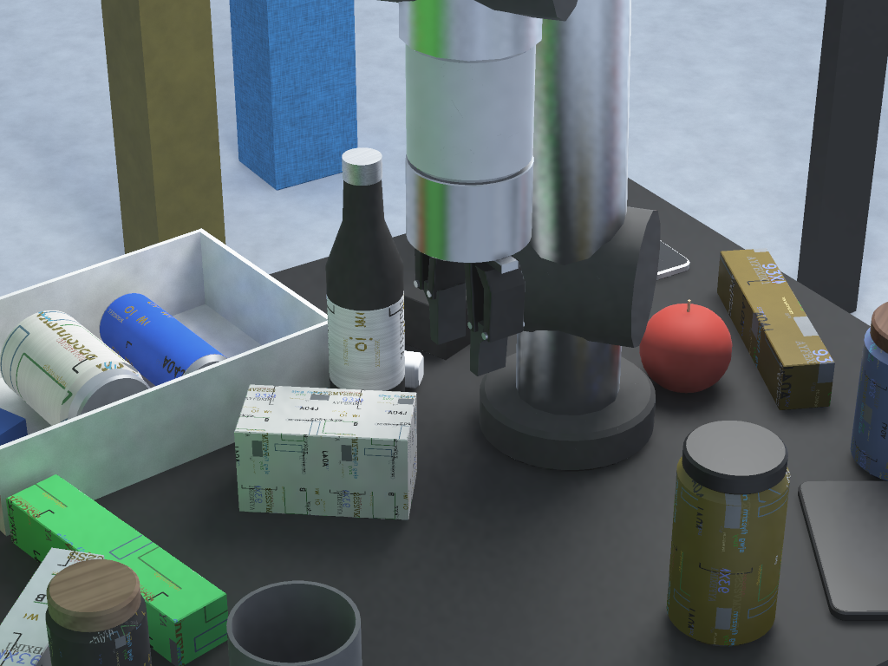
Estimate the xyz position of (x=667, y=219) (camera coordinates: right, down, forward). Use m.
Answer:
(0.213, -0.108, 1.878)

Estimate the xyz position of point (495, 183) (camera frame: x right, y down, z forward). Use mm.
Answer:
(29, -85, 1120)

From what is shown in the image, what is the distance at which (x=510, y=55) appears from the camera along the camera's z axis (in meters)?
1.080

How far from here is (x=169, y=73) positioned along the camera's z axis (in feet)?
9.652

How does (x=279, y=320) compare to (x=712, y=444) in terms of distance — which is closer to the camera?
(x=712, y=444)

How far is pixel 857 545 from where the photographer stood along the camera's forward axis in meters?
1.423

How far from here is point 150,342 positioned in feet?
5.209

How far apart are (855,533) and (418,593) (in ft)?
1.063

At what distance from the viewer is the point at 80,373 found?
1499mm

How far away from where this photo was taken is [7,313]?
5.269 feet

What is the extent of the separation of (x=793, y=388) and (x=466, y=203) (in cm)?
54.4

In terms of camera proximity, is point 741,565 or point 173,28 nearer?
point 741,565

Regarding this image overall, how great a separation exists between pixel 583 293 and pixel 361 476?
212 mm

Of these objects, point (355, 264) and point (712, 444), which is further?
point (355, 264)

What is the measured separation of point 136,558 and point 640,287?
0.420 m

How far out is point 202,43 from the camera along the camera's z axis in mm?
2951

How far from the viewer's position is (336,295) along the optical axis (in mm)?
1504
